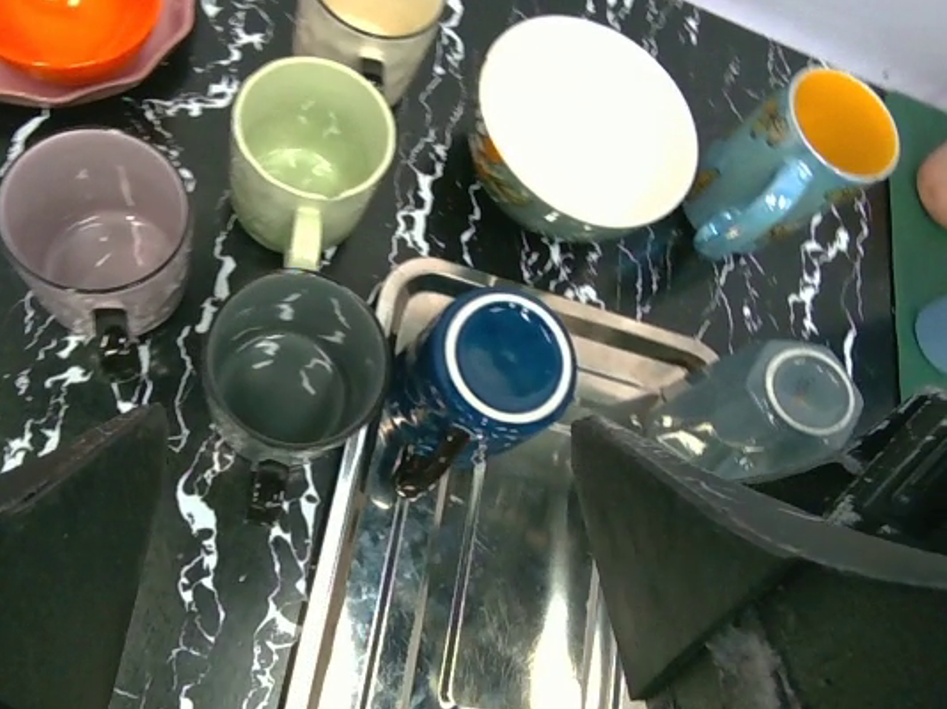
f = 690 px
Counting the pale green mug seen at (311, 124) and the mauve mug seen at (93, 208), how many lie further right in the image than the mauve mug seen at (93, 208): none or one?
one

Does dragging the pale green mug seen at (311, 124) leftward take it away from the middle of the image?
yes

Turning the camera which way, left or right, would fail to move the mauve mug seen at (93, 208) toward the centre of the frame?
right

